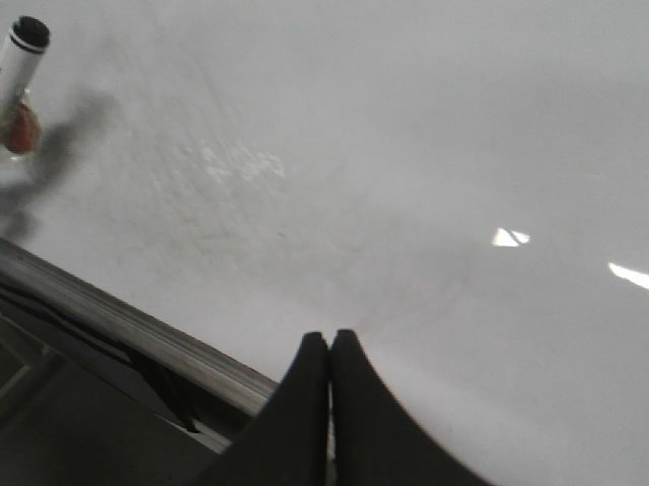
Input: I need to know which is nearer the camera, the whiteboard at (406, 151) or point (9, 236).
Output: whiteboard at (406, 151)
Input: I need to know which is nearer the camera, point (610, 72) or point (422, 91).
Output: point (610, 72)
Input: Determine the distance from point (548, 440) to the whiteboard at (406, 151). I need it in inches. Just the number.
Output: 5.0
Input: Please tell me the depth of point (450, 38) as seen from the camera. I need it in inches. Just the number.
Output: 7.8
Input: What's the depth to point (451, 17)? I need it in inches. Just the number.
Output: 7.7
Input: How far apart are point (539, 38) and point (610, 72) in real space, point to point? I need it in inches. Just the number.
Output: 1.1
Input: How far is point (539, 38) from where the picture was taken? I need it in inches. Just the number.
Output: 7.2
